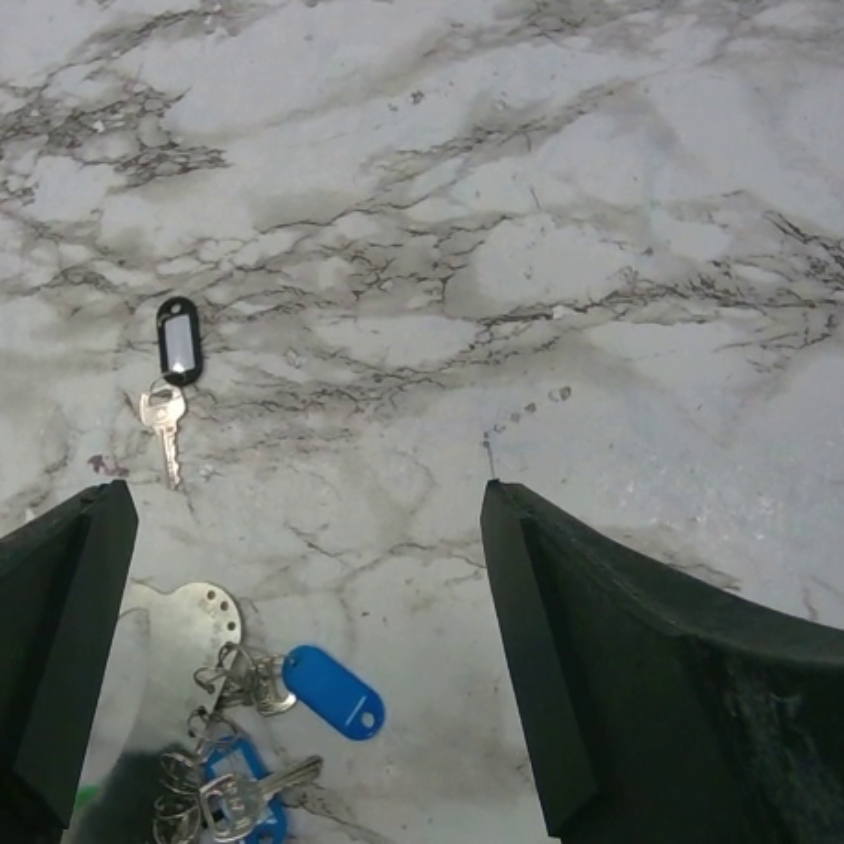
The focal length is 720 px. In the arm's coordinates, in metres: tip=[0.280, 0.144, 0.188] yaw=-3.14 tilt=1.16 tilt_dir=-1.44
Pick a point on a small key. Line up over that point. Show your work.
Small key: at (164, 412)
Going straight down, the gripper lands at: (433, 556)
Error right in the picture: about -0.131 m
Error up in the picture: about 0.074 m
Picture right, in the arm's axes = (cos(yaw), sin(yaw)) = (cos(-3.14), sin(-3.14)) = (-1.000, -0.002)
Picture up, in the arm's axes = (-sin(yaw), cos(yaw)) = (0.002, -1.000)
Move = error right * picture right + error up * picture up = -0.131 * (-1.000, -0.002) + 0.074 * (0.002, -1.000) = (0.131, -0.074) m
Target = tip + move = (0.280, 0.144) + (0.131, -0.074) = (0.411, 0.070) m
Distance to move = sqrt(0.131^2 + (-0.074)^2) = 0.150 m
Lined up to begin with (within 0.02 m)? 0.150 >= 0.02, so no
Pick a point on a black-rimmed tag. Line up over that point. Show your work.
Black-rimmed tag: at (175, 339)
Going straight down, the gripper lands at: (433, 556)
Error right in the picture: about -0.124 m
Error up in the picture: about 0.111 m
Picture right, in the arm's axes = (cos(yaw), sin(yaw)) = (cos(-3.14), sin(-3.14)) = (-1.000, -0.002)
Picture up, in the arm's axes = (-sin(yaw), cos(yaw)) = (0.002, -1.000)
Move = error right * picture right + error up * picture up = -0.124 * (-1.000, -0.002) + 0.111 * (0.002, -1.000) = (0.124, -0.111) m
Target = tip + move = (0.280, 0.144) + (0.124, -0.111) = (0.404, 0.033) m
Distance to move = sqrt(0.124^2 + (-0.111)^2) = 0.166 m
Lined up to begin with (within 0.02 m)? 0.166 >= 0.02, so no
